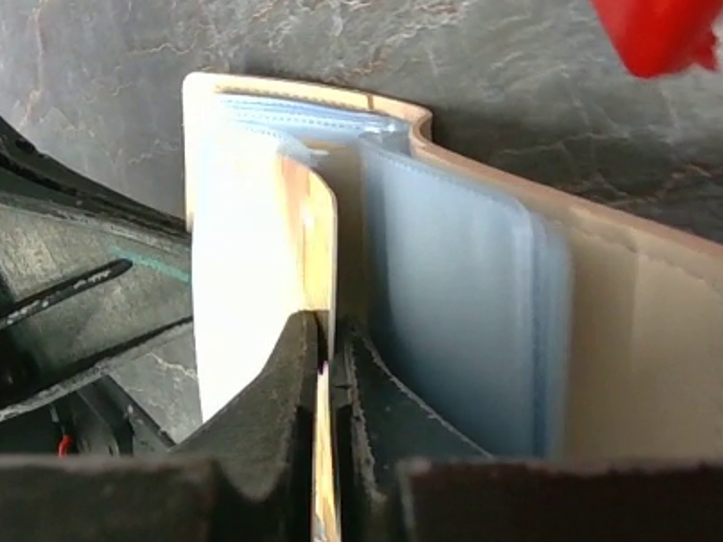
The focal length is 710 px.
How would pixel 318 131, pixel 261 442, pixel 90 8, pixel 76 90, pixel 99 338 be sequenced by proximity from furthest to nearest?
pixel 76 90, pixel 90 8, pixel 99 338, pixel 318 131, pixel 261 442

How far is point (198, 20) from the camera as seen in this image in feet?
0.64

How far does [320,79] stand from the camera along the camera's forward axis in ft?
0.52

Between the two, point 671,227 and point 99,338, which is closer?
point 671,227

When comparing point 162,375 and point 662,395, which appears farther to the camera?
point 162,375

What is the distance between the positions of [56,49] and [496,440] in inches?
10.46

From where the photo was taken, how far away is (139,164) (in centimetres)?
25.1

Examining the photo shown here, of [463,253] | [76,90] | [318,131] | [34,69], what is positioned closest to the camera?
[463,253]

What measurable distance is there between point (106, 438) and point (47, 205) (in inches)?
7.62

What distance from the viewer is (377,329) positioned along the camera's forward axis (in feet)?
0.46

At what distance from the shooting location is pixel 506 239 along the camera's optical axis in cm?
10.6

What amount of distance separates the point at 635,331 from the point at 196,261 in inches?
4.40

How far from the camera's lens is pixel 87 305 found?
0.19 meters

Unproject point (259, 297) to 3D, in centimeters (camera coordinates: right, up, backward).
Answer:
(-2.5, -0.6, -17.2)

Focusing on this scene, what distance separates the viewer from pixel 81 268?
182 millimetres

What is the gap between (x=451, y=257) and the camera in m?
0.12

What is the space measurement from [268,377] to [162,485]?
0.245ft

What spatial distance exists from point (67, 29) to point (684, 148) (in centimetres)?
25.5

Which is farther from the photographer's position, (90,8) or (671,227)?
(90,8)

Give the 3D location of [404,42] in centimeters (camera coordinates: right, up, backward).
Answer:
(0.8, 4.4, -13.5)

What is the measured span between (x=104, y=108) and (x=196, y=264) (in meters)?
0.12

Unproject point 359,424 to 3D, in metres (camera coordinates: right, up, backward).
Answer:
(0.000, -0.019, -0.090)

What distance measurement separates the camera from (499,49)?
11.8 centimetres
